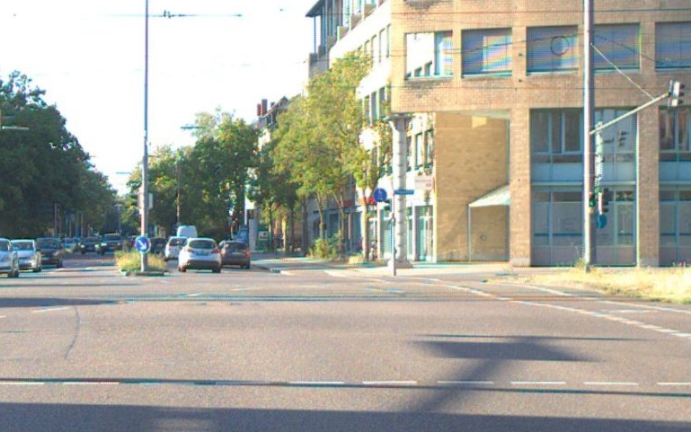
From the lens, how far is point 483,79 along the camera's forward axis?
67030 millimetres

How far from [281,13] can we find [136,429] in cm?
2035

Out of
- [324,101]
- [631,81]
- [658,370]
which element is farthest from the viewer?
[324,101]

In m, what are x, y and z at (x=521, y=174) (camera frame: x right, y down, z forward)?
(7.87, -1.75, 66.68)

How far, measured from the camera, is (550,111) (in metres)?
67.2

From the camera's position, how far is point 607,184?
66927mm

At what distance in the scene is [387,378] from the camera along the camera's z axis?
45.5ft

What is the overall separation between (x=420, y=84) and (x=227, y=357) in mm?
52697

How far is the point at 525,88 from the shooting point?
66647 mm

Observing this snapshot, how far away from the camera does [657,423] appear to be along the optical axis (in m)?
11.4

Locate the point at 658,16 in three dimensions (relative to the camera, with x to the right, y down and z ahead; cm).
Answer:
(1370, -840, 6601)

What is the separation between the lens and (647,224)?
6595cm

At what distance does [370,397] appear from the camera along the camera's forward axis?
1240 cm

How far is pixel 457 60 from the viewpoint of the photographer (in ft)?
221

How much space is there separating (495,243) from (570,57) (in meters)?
14.5

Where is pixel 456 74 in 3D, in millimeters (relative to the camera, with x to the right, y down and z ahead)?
(4986, -6142, 67316)

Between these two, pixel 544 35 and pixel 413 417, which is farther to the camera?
pixel 544 35

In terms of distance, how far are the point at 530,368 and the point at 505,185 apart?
2478 inches

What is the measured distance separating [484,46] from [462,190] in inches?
492

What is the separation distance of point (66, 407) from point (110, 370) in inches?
110

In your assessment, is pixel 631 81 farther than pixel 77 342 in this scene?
Yes

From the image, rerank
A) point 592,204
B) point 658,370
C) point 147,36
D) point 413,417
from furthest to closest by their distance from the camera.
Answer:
1. point 592,204
2. point 147,36
3. point 658,370
4. point 413,417
